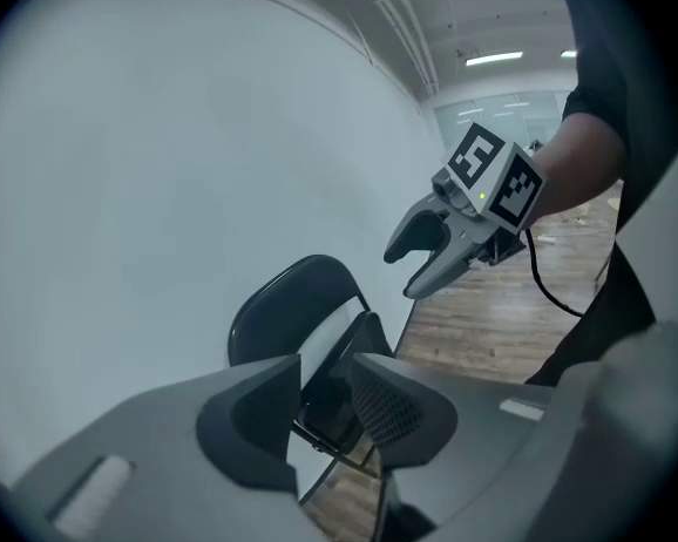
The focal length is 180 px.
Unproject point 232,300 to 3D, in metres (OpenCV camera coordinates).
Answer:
(-0.234, 0.067, 0.351)

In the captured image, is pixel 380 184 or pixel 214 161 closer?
pixel 214 161

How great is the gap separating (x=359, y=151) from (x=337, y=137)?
0.161m

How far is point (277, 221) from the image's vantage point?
428 millimetres

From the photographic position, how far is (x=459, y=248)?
16.1 cm

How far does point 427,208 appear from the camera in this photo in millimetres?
215

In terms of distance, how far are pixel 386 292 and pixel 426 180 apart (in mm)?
1668

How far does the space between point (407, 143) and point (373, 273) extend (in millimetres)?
1399

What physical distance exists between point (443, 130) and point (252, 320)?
503.5cm

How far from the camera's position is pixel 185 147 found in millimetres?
237

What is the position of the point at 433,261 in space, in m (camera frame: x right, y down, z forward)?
(0.102, -0.011, 0.181)

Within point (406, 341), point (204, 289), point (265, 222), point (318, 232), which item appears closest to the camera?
point (204, 289)

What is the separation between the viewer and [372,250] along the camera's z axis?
0.803 m

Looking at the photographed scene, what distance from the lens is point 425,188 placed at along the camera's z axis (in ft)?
5.726

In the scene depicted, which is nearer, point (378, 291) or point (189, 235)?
point (189, 235)

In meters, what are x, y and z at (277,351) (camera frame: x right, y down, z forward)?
(-0.149, 0.199, 0.399)

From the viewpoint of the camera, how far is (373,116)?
86.3 centimetres

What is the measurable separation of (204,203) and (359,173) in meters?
0.630

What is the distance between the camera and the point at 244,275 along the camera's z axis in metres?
0.369

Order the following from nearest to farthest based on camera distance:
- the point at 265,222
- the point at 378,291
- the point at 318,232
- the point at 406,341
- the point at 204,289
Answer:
the point at 204,289 < the point at 265,222 < the point at 318,232 < the point at 378,291 < the point at 406,341

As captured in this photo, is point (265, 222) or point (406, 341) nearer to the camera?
point (265, 222)

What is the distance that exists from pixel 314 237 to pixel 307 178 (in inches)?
7.16

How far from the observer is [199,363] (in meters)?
0.282
